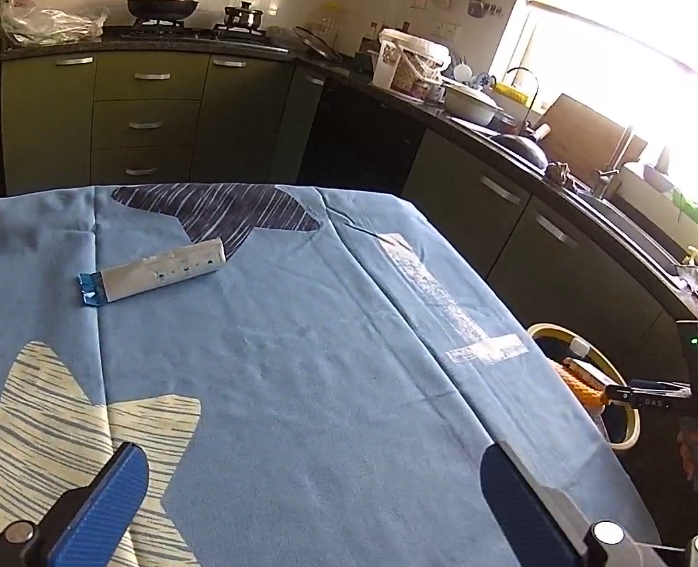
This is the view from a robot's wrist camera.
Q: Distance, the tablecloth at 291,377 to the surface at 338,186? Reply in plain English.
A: Estimated: 133.1 centimeters.
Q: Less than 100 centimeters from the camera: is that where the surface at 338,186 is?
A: no
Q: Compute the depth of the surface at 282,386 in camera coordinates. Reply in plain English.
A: Its depth is about 27.5 centimeters.
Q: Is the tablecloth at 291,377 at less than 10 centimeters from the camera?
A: no
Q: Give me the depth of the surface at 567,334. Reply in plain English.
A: 58.8 centimeters from the camera.
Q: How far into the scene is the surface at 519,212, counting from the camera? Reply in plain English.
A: Roughly 93.9 centimeters.
